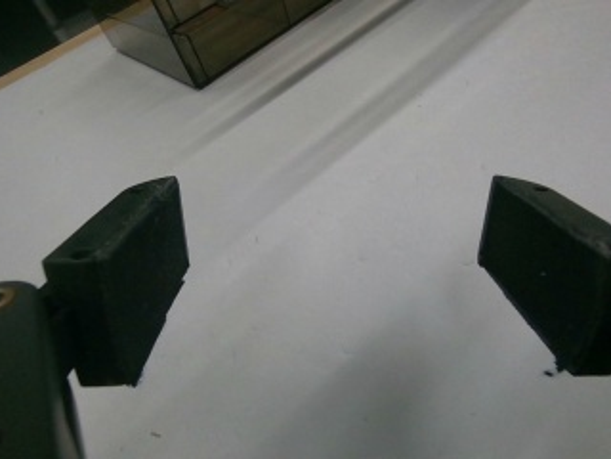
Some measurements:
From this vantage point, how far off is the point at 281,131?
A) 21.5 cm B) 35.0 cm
A

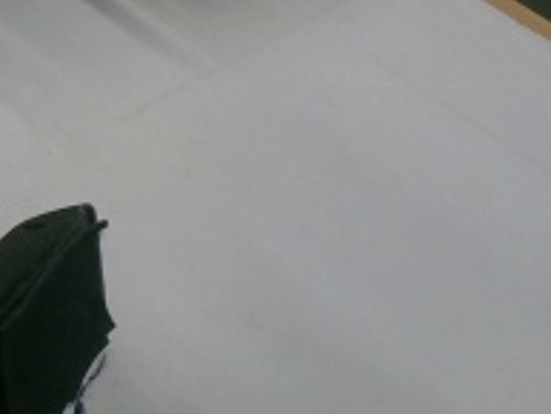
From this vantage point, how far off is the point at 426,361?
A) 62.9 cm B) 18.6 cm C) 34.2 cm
B

